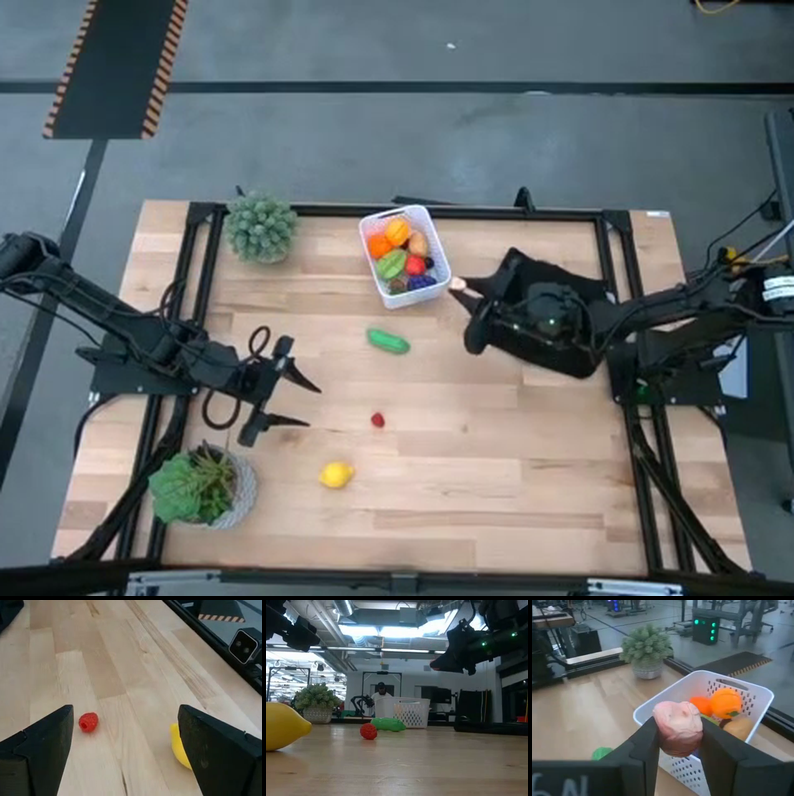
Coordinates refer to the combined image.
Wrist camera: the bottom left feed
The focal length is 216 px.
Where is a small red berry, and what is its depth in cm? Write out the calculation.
Pixel: (87, 721)
Edges: (88, 712), (88, 732)
Apparent span = 732 - 712 = 20 px
Actual span ≈ 2.5 cm
Depth = focal length · actual span / apparent span = 216 · 2.5 / 20 = 27.0 cm
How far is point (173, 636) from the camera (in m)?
0.427
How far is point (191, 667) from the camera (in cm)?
35.9
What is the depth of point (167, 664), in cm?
36.7
